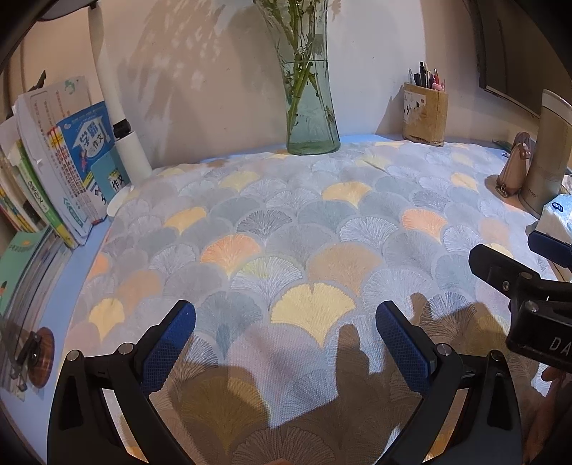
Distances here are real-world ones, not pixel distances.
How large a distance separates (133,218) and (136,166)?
0.459ft

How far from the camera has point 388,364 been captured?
108mm

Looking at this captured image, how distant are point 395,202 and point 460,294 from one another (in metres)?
0.122

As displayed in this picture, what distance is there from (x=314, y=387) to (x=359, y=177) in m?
0.238

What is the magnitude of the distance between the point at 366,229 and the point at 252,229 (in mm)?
110

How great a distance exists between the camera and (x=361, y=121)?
1.267 ft

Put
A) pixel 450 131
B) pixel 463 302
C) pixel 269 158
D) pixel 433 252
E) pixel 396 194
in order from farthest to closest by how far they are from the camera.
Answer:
pixel 450 131, pixel 269 158, pixel 396 194, pixel 433 252, pixel 463 302

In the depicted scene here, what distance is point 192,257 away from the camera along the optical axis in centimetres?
19.8

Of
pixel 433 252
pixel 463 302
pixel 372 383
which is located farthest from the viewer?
pixel 433 252

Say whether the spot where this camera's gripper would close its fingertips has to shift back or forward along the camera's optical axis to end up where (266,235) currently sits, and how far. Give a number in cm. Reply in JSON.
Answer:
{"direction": "forward", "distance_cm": 7.7}

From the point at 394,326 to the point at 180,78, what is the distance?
1.509ft

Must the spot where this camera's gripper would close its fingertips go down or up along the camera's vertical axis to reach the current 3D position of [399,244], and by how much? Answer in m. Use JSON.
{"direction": "up", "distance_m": 0.030}

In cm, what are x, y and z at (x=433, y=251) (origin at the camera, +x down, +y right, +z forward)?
(1.2, 13.3, 16.3)

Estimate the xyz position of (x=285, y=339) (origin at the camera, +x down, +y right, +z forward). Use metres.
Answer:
(0.065, 0.001, 0.132)

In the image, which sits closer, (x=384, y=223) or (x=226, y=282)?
(x=226, y=282)

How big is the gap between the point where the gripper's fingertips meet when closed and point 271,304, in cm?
2.7

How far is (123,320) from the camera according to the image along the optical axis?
150 millimetres

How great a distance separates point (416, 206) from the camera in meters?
0.209

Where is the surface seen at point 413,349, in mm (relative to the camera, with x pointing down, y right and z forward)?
(44, 51, 67)

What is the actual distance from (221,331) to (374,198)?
20.0cm

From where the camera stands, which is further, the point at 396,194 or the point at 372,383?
the point at 396,194

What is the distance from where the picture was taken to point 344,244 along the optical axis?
0.607 ft

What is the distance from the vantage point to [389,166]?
10.81 inches

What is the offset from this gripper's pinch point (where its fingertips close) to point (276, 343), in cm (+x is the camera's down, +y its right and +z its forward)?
(3.3, -0.4, 0.0)

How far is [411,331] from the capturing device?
77 mm

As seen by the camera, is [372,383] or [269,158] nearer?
[372,383]

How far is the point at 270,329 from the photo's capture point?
0.454ft
